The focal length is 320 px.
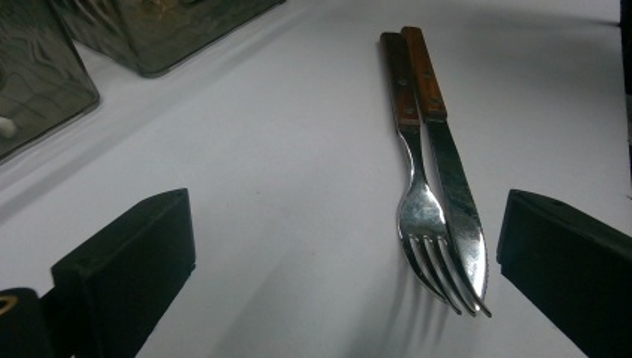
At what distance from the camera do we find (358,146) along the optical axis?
179mm

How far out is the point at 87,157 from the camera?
0.159 metres

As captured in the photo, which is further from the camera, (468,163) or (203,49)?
(203,49)

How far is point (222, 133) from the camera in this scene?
0.579ft

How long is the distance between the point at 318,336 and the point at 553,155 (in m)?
0.171

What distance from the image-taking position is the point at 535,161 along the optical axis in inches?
7.24

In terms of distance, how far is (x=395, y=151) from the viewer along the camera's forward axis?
7.05 inches

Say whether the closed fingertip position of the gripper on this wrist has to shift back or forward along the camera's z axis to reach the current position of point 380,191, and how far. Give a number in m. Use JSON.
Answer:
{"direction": "forward", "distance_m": 0.048}

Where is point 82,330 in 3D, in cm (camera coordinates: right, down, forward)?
(-4.1, 2.7, 5.7)

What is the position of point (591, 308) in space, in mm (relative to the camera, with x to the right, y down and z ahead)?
(54, 25, 63)

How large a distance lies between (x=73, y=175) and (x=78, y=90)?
0.048 meters

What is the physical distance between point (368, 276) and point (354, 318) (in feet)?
0.060

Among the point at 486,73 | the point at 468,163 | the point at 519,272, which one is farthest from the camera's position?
the point at 486,73

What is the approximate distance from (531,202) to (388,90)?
152 millimetres

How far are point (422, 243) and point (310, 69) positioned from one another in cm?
13.8

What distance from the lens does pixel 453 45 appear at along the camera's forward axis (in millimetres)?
256

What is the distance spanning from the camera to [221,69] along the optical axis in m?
0.211

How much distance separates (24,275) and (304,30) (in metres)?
0.223

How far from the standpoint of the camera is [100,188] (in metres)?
0.149

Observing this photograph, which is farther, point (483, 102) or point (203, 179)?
point (483, 102)

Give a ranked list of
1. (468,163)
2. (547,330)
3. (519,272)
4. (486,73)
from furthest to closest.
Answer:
1. (486,73)
2. (468,163)
3. (547,330)
4. (519,272)

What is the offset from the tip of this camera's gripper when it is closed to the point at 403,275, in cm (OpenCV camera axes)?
(2.7, 3.3, 2.2)

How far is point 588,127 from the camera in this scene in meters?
0.206

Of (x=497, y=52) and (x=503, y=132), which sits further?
(x=497, y=52)

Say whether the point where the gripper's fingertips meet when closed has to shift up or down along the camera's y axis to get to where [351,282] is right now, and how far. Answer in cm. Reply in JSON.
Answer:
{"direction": "down", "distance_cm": 3.5}

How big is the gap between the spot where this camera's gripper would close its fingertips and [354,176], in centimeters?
5.4

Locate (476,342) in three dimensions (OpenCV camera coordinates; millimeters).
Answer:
(61, 62, 122)
